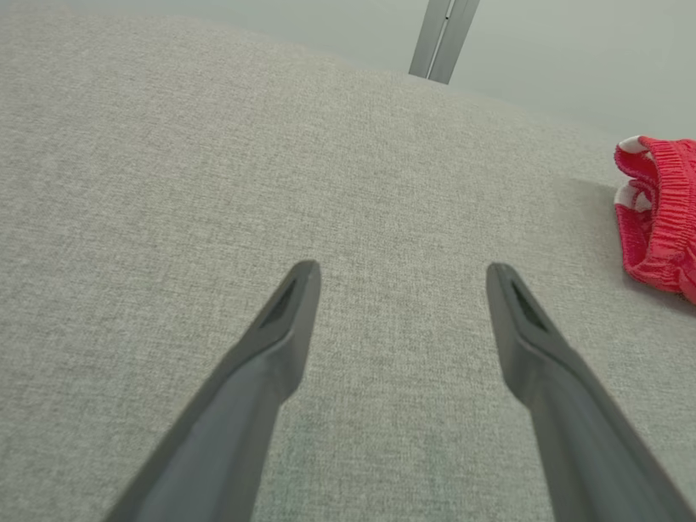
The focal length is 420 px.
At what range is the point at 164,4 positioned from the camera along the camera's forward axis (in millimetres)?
650

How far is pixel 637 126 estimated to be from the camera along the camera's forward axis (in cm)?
69.8

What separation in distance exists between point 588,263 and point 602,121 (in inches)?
24.82

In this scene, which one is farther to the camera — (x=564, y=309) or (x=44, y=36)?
(x=44, y=36)

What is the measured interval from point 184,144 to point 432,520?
213 mm

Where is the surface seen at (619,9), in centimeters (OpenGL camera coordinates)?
(41.5, 38.7, -58.0)

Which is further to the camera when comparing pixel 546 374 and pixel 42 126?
pixel 42 126

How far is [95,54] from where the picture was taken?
0.286m

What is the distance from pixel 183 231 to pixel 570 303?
7.51 inches

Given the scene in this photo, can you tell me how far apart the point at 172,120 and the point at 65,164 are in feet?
0.202

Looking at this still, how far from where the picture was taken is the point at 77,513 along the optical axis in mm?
124

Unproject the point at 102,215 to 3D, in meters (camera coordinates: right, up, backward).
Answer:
(-0.106, 0.020, -0.189)

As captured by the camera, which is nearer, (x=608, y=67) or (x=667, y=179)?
(x=667, y=179)

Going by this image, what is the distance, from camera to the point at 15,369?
5.65 inches

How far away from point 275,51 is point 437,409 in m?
0.318

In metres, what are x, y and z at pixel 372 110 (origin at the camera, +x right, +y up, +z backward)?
(0.018, 0.110, -0.301)

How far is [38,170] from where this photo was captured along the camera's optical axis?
0.201 meters

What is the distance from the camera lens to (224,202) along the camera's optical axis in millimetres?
207

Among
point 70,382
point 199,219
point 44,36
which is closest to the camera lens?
point 70,382

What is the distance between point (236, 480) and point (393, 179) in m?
0.201

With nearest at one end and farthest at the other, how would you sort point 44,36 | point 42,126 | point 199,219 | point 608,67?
point 199,219
point 42,126
point 44,36
point 608,67

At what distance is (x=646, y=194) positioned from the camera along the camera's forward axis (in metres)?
0.257

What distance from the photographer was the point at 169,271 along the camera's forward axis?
176 millimetres
